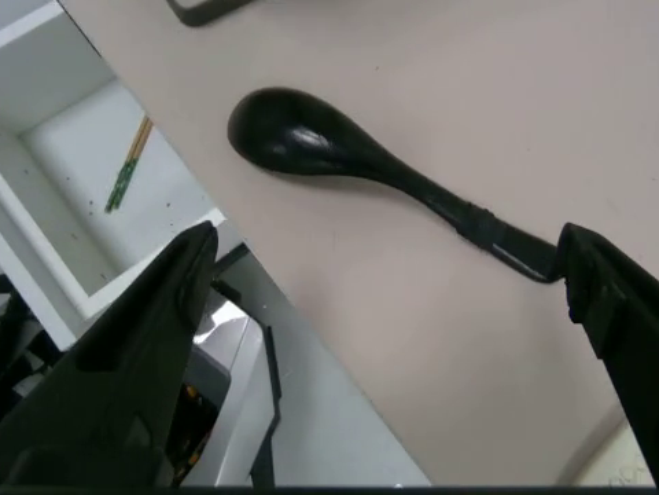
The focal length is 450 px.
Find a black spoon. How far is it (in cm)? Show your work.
Pixel: (293, 135)
Edges: (235, 110), (510, 224)
Apparent size = sqrt((510 - 235)^2 + (224 - 110)^2) = 298 px
Actual size ≈ 13.1 cm
Distance = focal length * actual size / apparent size = 450 * 13.1 / 298 = 19.8 cm
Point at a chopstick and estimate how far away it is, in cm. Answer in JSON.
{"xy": [124, 176], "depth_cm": 60.1}
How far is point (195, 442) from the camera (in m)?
0.676
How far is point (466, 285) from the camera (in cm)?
20.3
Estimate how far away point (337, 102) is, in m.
0.210
